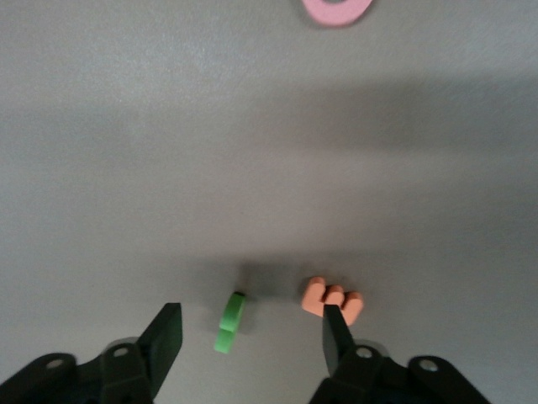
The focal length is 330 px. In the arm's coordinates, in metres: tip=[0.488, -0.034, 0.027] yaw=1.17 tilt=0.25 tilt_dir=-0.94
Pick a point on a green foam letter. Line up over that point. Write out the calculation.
Green foam letter: pixel (229, 321)
Going straight down, the gripper lands at: (262, 290)
Gap right in the picture ≈ -0.017 m
Gap up in the picture ≈ -0.009 m
Picture right, in the arm's axes = (cos(yaw), sin(yaw)) = (cos(1.17), sin(1.17)) = (0.390, 0.921)
Picture up, in the arm's axes = (-sin(yaw), cos(yaw)) = (-0.921, 0.390)
Move = gap right × picture right + gap up × picture up = -0.017 × (0.390, 0.921) + (-0.009) × (-0.921, 0.390) = (0.002, -0.019) m
Goal = tip + move = (0.488, -0.034) + (0.002, -0.019) = (0.490, -0.053) m
Length of the move = √(0.002² + (-0.019)²) = 0.019 m
Lined up before the move (within 0.02 m)? 0.019 < 0.02, so yes
